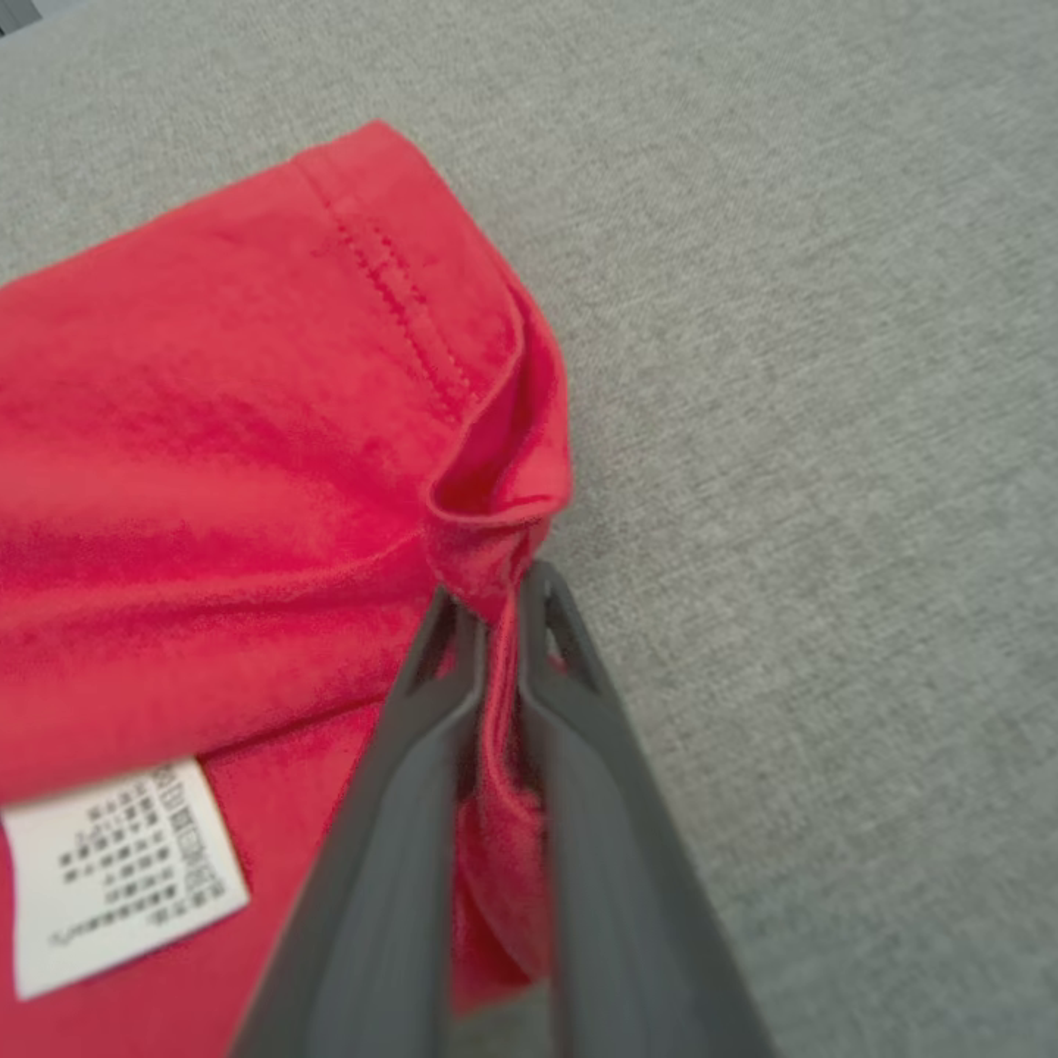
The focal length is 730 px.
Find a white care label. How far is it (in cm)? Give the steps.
Location: (121, 873)
Edges: (14, 905), (228, 833)
Size in pixels = √((228 - 14)² + (905 - 833)²) = 226 px
Physical size ≈ 3.1 cm
Distance = focal length × physical size / size in pixels = 730 × 3.1 / 226 = 10.0 cm
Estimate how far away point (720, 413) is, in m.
0.117
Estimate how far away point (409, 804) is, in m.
0.067
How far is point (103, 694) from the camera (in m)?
0.101
